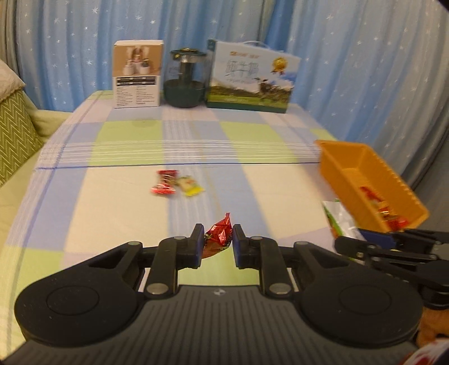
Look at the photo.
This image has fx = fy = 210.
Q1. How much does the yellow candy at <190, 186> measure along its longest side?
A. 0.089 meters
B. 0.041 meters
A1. B. 0.041 meters

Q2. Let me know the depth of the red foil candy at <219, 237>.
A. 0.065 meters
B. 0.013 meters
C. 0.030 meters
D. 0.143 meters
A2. D. 0.143 meters

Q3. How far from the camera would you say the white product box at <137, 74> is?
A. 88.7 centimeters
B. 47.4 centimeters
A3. B. 47.4 centimeters

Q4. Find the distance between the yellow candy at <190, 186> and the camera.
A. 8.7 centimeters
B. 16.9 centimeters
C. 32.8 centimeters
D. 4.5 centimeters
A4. C. 32.8 centimeters

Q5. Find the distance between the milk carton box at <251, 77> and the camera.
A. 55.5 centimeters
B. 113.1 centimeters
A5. A. 55.5 centimeters

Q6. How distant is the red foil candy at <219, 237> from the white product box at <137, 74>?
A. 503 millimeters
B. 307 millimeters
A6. A. 503 millimeters

